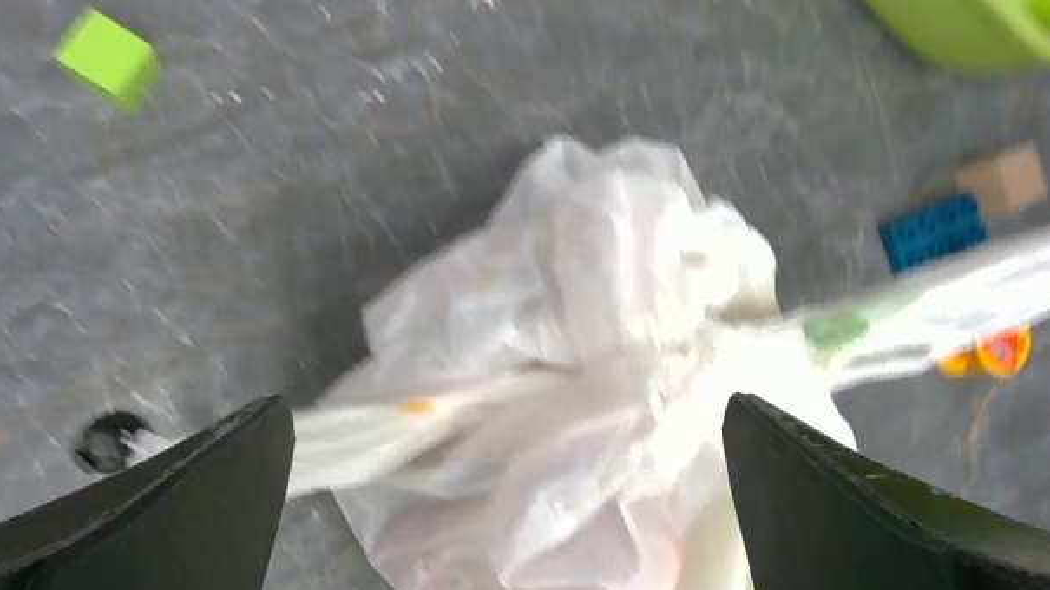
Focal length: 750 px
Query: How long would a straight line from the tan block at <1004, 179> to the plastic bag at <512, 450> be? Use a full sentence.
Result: The direct distance between the tan block at <1004, 179> and the plastic bag at <512, 450> works out to 33.3 cm.
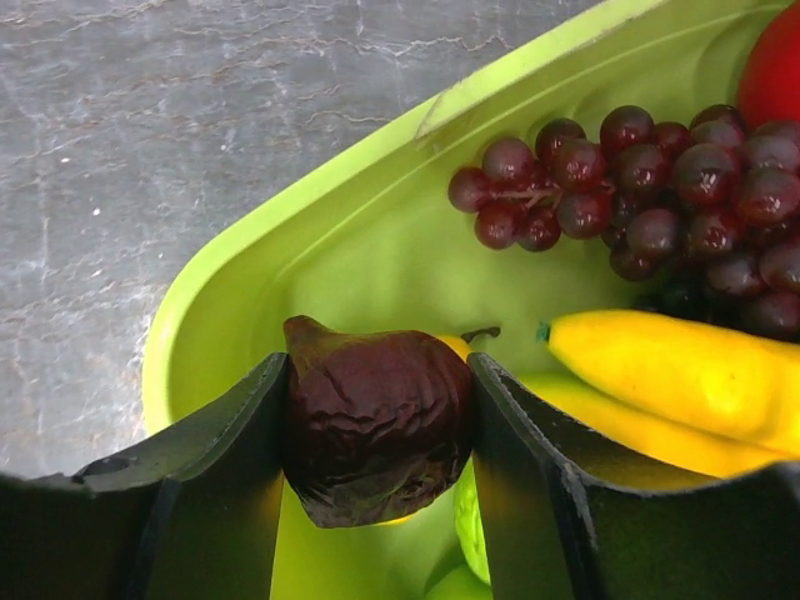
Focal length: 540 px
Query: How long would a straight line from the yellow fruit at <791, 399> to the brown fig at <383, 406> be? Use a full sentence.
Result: The direct distance between the yellow fruit at <791, 399> and the brown fig at <383, 406> works out to 13.7 cm.
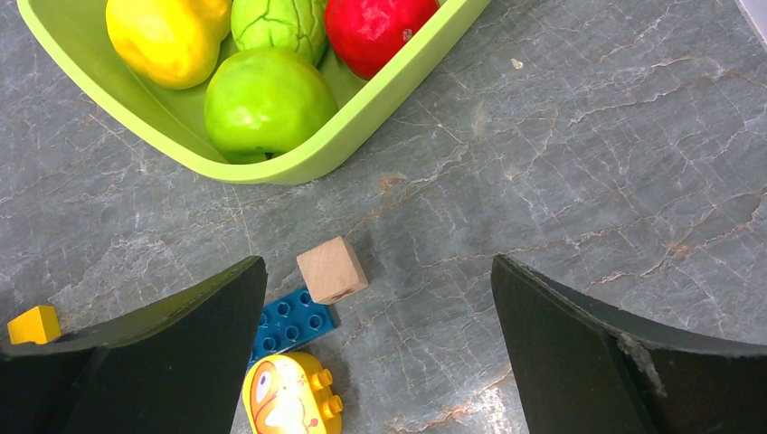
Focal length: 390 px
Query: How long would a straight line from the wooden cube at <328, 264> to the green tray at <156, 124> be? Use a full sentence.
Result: The direct distance between the wooden cube at <328, 264> and the green tray at <156, 124> works out to 13.1 cm.
